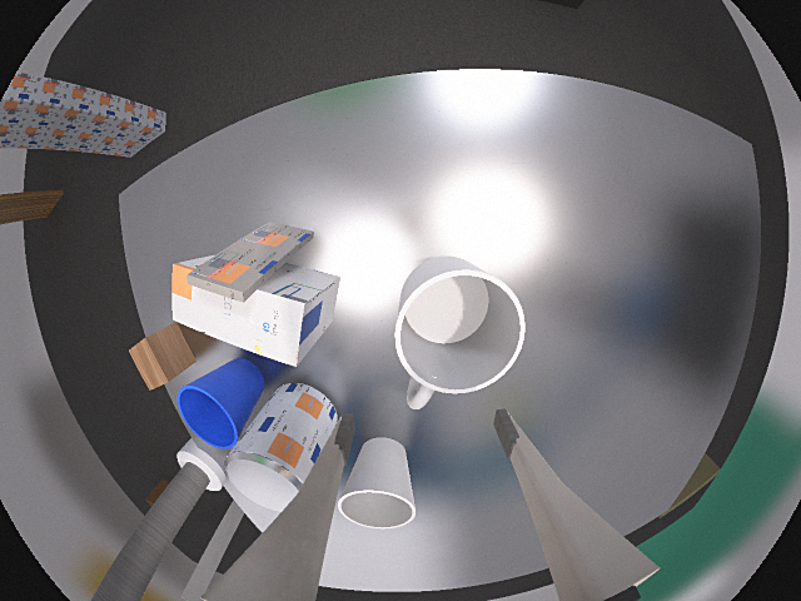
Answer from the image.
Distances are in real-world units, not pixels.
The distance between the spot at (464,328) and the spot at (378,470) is 15 centimeters.
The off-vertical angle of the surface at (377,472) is 8 deg.
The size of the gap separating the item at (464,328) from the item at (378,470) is 8 centimeters.
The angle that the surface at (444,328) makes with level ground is 0 deg.
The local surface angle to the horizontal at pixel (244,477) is 0 deg.
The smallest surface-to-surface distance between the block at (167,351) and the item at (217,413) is 4 centimeters.
